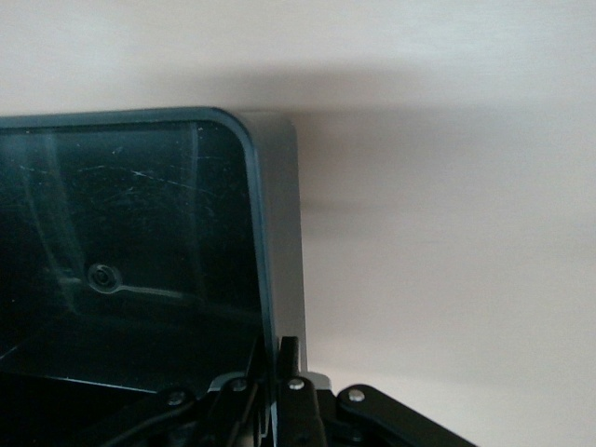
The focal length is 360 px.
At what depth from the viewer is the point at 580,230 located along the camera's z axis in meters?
0.27

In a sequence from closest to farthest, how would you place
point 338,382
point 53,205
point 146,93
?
point 53,205, point 146,93, point 338,382

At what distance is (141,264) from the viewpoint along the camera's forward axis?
26.9 cm

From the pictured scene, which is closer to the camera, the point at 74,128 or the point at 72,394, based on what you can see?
the point at 74,128

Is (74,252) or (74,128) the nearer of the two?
(74,128)

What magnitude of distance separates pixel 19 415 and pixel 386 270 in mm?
299

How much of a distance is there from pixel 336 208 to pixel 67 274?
0.22 m

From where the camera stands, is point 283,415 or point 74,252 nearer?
point 283,415

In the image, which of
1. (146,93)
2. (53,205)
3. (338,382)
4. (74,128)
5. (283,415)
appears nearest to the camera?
(283,415)

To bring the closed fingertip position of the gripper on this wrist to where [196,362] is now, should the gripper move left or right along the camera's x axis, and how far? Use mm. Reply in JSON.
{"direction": "left", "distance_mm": 66}

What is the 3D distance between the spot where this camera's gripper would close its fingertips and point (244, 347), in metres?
0.11

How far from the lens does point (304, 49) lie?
0.849 feet

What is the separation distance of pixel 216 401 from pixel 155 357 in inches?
7.44

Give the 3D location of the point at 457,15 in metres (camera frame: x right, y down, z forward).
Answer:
(0.102, -0.136, 0.232)

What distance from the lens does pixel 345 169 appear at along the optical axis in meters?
0.29

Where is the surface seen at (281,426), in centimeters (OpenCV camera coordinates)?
(-0.5, 5.1, 9.0)

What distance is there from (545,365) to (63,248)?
419mm

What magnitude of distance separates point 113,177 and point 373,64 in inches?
7.67

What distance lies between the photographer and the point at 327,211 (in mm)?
307

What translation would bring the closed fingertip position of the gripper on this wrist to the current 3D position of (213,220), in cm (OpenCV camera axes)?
(-4.7, -6.3, 7.7)

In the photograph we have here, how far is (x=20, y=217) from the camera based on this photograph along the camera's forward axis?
10.28 inches

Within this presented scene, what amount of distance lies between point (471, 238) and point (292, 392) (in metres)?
0.23

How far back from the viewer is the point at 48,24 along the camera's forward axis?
11.43 inches

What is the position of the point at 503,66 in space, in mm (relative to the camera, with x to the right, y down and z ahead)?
(135, -106, 238)

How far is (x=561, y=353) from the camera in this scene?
315mm

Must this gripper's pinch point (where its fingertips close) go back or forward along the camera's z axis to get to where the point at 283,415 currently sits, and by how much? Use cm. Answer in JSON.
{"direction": "back", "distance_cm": 6.8}

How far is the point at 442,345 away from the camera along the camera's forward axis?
336mm
